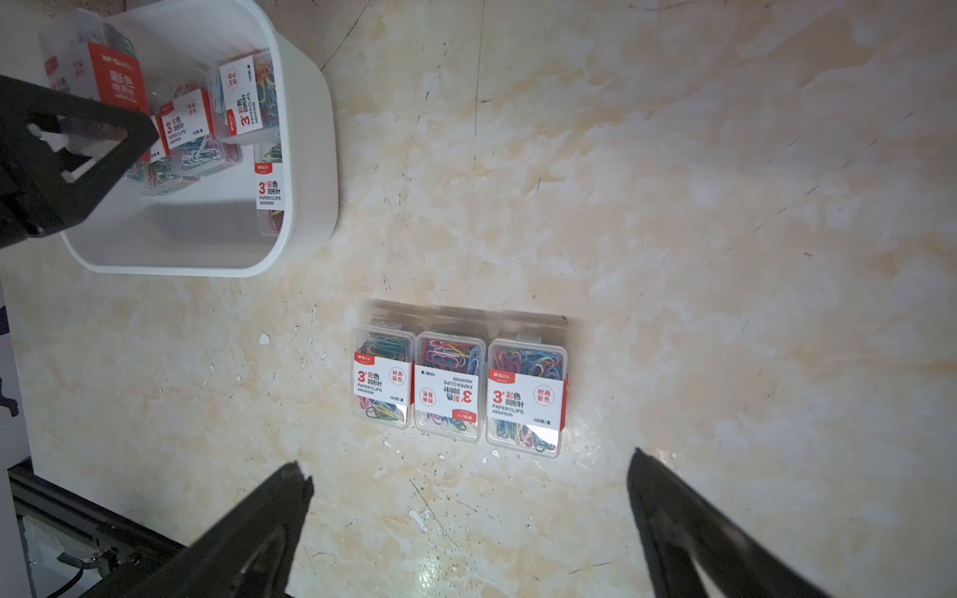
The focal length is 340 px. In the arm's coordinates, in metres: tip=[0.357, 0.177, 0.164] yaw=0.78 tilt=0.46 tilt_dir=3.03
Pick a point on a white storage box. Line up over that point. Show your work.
White storage box: at (191, 231)
Where the gripper would land: (530, 350)
Error right in the picture ≈ -0.322 m
Error up in the picture ≈ 0.077 m
Picture right, in the arm's axes = (cos(yaw), sin(yaw)) = (cos(0.78), sin(0.78)) = (0.711, 0.703)
Picture up, in the arm's axes = (-sin(yaw), cos(yaw)) = (-0.703, 0.711)
Move = error right * picture right + error up * picture up = -0.322 * (0.711, 0.703) + 0.077 * (-0.703, 0.711) = (-0.283, -0.172) m
Target = tip + move = (0.357, 0.177) + (-0.283, -0.172) = (0.074, 0.005) m
Length of the move = sqrt((-0.283)^2 + (-0.172)^2) = 0.331 m
Lined up to begin with (within 0.02 m)? 0.331 >= 0.02, so no
